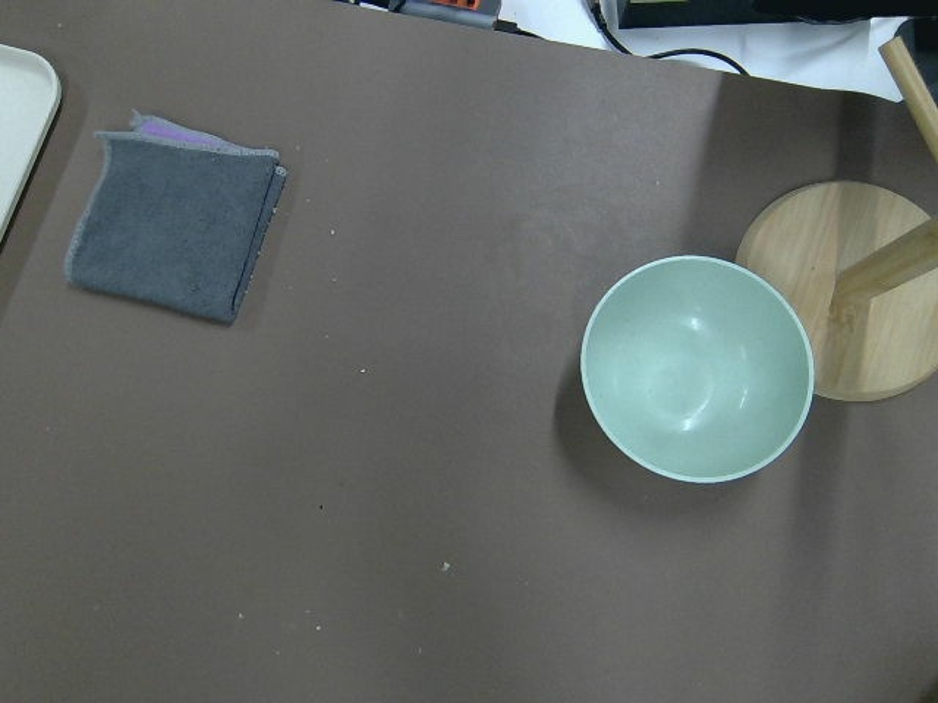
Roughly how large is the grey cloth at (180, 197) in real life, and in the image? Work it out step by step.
True span ≈ 12.9 cm
Edges: (154, 304), (197, 132)
Apparent span = √((197 - 154)² + (304 - 132)²) = 177 px
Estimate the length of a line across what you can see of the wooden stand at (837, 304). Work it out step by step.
True span ≈ 14.8 cm
Edges: (837, 182), (837, 399)
Apparent span = 399 - 182 = 217 px
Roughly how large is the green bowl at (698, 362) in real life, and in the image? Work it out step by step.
True span ≈ 13.3 cm
Edges: (581, 369), (812, 369)
Apparent span = 812 - 581 = 231 px
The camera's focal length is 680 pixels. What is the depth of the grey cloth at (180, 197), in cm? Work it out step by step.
Depth = focal length × true span / apparent span = 680 × 12.9 / 177 = 49.6 cm
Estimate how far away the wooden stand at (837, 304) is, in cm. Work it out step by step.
Depth = focal length × true span / apparent span = 680 × 14.8 / 217 = 46.4 cm
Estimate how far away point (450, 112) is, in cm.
49.0
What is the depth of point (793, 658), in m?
0.411
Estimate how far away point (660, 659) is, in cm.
41.3
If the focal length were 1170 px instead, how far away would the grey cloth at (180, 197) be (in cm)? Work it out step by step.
Depth = focal length × true span / apparent span = 1170 × 12.9 / 177 = 85.3 cm
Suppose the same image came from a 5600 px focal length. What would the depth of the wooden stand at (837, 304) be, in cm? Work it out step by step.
Depth = focal length × true span / apparent span = 5600 × 14.8 / 217 = 381.9 cm
